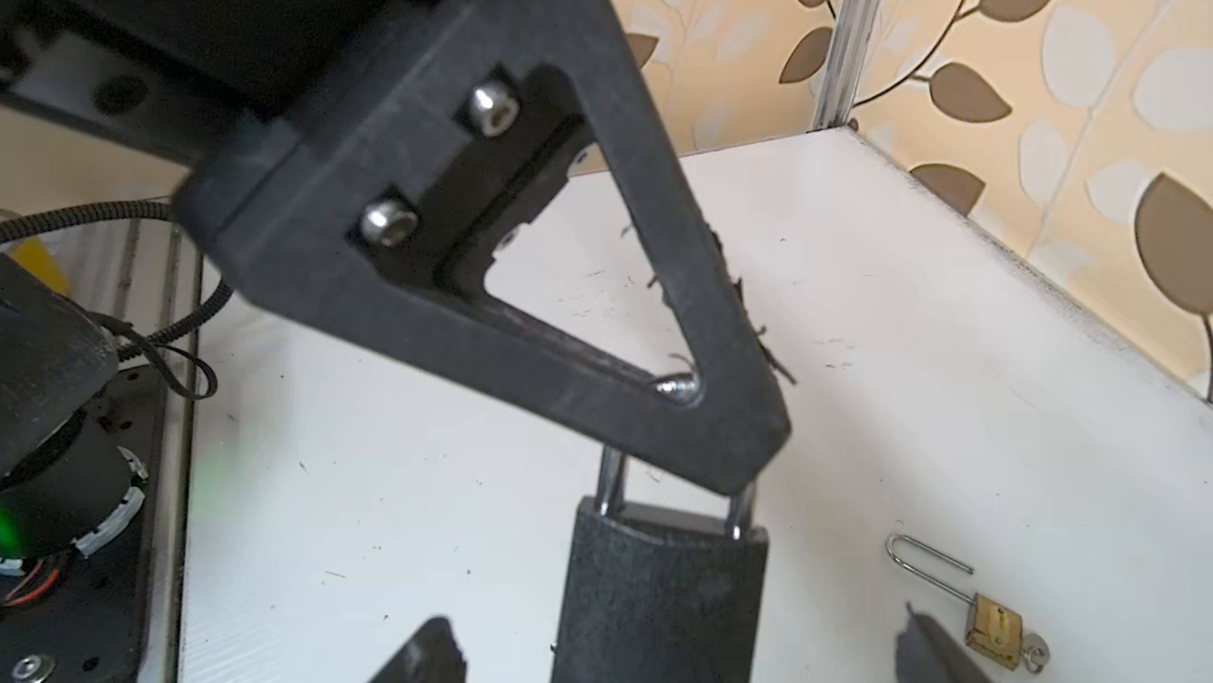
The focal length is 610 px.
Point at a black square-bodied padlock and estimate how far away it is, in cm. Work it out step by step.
Location: (656, 622)
Endpoints: (566, 579), (759, 608)
Apparent size = sqrt((759 - 566)**2 + (608 - 579)**2) = 195 px
Physical size ~ 3.1 cm
Distance from the camera = focal length * physical size / apparent size = 610 * 3.1 / 195 = 9.7 cm
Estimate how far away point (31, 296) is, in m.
0.27
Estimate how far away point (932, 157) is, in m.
0.73
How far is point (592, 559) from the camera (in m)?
0.10
